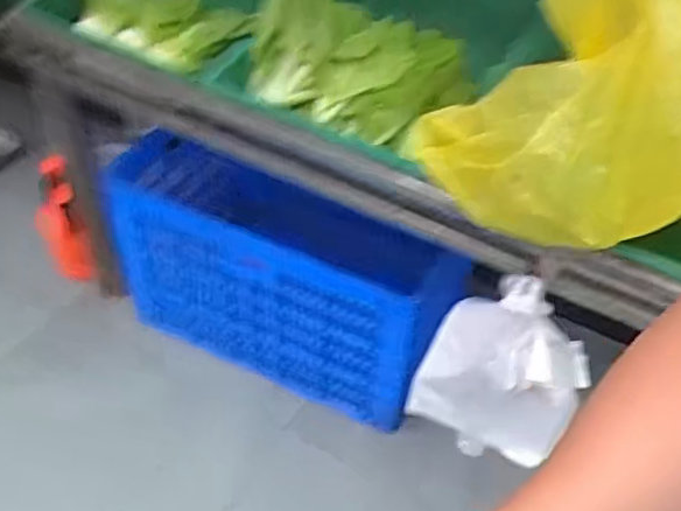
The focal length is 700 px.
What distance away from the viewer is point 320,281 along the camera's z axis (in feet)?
3.916

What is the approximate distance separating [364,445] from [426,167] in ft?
2.241

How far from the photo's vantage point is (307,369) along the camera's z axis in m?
1.334

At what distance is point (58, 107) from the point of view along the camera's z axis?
1.510 m

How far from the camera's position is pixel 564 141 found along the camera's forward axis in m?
0.652

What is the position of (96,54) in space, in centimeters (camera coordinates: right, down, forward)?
(-36.7, -30.3, 106.6)

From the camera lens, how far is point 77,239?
5.123ft

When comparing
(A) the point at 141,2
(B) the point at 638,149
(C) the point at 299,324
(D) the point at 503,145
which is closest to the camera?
(B) the point at 638,149

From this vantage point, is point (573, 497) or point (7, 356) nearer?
point (573, 497)

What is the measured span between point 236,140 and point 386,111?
22.0 centimetres

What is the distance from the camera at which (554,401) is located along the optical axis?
838mm

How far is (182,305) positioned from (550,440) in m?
0.808

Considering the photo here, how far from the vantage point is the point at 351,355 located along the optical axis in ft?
4.106

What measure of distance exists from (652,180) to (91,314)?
4.292ft

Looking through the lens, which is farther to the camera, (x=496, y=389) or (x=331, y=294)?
(x=331, y=294)

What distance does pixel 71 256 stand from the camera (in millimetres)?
1582

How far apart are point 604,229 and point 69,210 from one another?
1207 mm

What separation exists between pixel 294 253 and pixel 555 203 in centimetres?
58.3

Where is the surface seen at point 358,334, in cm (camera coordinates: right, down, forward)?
(3.2, 13.7, 121.1)

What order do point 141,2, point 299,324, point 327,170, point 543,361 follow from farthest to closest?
point 299,324 > point 141,2 > point 327,170 > point 543,361

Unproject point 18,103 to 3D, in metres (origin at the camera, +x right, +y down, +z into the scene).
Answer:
(-0.679, -0.321, 1.502)

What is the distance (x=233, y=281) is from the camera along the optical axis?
1.302 metres
